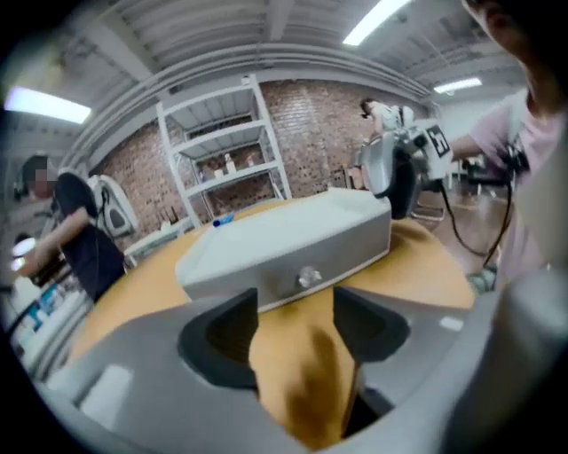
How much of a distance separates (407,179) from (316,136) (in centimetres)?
210.1

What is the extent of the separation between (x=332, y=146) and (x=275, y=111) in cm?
102.4

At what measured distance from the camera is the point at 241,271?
129 millimetres

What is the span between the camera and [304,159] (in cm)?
187.5

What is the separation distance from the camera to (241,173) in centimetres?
107.6

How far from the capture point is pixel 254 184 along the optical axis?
5.812 feet

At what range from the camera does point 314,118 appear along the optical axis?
5.531 feet

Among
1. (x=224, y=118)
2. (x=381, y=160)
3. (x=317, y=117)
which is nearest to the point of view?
(x=381, y=160)

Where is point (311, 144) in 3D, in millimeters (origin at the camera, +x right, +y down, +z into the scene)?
(341, -1229, 1818)

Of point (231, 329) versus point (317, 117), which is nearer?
point (231, 329)

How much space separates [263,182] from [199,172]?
0.853 m

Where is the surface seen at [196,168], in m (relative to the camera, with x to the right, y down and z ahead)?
(-1.146, -0.719, 1.402)

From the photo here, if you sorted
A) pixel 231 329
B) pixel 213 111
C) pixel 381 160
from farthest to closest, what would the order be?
pixel 213 111 > pixel 381 160 > pixel 231 329

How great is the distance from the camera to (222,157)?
1.476 m

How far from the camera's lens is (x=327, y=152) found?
1.933 meters

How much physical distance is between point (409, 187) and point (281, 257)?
0.674ft

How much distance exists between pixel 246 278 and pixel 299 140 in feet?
6.838

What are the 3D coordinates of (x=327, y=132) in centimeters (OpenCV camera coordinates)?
(62.3, -147.0, 181.6)

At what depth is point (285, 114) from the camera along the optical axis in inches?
61.47

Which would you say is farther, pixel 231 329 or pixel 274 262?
pixel 274 262

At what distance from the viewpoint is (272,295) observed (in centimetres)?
14.4

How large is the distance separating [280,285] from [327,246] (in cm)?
6.8
